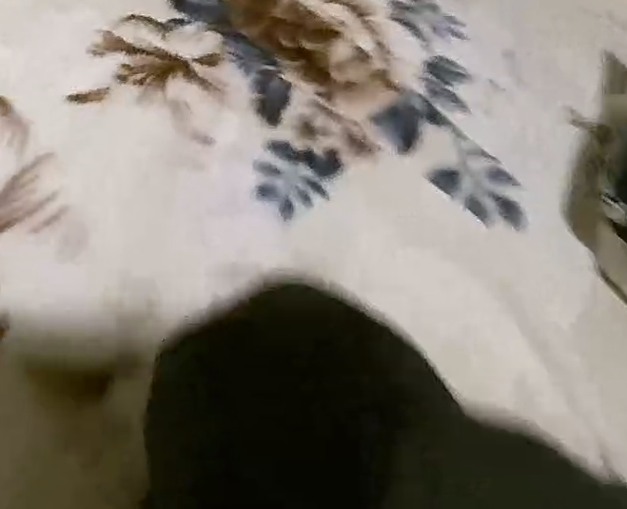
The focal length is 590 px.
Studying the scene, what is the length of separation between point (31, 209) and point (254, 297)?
0.239 feet

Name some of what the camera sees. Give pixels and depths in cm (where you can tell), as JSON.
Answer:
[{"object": "small black garment", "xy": [317, 460]}, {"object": "floral bedspread", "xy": [77, 154], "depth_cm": 17.3}]

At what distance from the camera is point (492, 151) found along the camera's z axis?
26.3 cm

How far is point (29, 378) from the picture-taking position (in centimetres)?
13.6

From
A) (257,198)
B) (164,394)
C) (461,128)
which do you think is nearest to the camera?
(164,394)

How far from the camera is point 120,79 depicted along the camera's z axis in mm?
193

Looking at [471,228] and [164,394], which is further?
[471,228]

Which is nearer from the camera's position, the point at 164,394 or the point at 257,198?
the point at 164,394

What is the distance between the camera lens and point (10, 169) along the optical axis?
161mm

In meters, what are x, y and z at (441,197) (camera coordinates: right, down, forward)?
(0.052, -0.025, 0.231)

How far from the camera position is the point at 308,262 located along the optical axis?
18.9 cm

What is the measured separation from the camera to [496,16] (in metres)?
0.337

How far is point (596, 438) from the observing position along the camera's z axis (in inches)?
8.78

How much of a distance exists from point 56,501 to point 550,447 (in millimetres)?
179

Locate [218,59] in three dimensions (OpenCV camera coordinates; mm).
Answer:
(-35, -78, 214)

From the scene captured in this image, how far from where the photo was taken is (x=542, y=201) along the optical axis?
0.268 m

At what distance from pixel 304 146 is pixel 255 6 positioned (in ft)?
0.238

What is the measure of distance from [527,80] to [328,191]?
18.5 cm
